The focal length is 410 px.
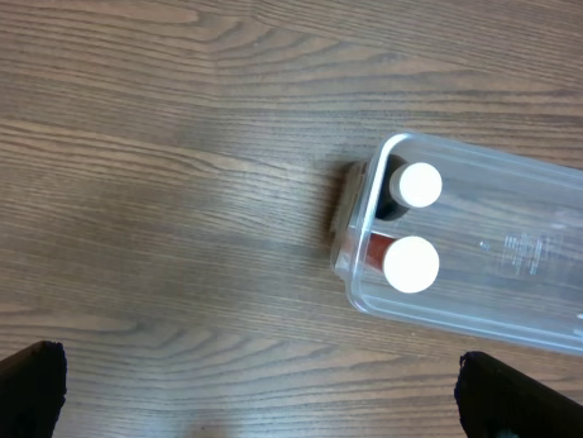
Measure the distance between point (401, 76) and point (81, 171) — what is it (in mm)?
306

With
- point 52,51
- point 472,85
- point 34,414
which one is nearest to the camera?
point 34,414

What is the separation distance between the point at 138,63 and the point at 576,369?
1.720 feet

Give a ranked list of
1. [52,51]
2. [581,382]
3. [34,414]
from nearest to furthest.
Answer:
[34,414] < [52,51] < [581,382]

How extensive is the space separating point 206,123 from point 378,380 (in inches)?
11.54

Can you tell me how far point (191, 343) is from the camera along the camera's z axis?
37.1cm

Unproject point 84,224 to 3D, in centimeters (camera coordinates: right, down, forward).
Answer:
(-18.4, 0.5, 35.0)

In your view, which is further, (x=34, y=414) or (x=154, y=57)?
(x=154, y=57)

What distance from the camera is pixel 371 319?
40.0cm

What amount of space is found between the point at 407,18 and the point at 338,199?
18.2 centimetres

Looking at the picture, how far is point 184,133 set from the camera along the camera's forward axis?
36.2 cm

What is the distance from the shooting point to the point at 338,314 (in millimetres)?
394

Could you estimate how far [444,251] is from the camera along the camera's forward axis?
0.410 metres

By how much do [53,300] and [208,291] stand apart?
0.137 m

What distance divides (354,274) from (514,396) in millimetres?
233

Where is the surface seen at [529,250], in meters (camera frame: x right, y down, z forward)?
(0.236, 0.031, 0.426)

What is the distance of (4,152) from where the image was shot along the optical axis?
336 millimetres

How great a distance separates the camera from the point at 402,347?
1.336 ft

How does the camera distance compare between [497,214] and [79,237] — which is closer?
[79,237]

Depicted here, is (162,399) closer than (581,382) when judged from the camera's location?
Yes

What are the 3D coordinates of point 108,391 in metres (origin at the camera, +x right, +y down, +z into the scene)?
(-0.167, 0.157, 0.359)

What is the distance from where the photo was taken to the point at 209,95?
365 mm

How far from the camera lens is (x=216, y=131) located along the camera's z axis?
36.7 cm
